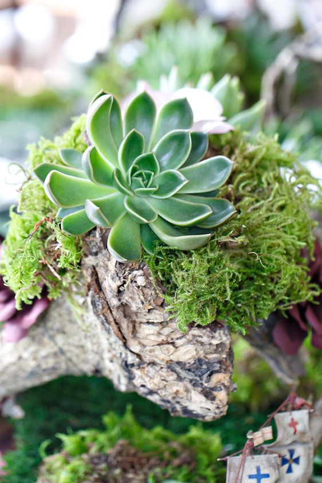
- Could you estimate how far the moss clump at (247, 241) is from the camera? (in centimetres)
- 36.3 cm
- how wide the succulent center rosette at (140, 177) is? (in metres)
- 0.100 m
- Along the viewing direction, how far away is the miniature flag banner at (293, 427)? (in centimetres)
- 38.9 cm
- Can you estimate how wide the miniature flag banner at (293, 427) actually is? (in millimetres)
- 24 mm
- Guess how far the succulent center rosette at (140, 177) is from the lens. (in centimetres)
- 35.6 cm
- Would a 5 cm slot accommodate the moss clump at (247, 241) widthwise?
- no
